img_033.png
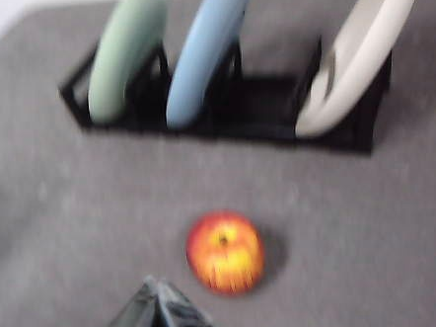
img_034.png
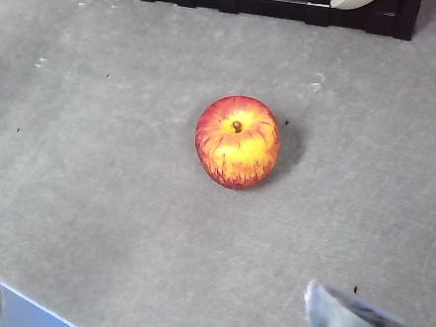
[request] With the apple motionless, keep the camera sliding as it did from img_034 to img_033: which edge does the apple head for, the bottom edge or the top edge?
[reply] The bottom edge.
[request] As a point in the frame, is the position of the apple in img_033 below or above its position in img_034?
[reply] Below.
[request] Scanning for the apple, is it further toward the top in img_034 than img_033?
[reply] Yes.
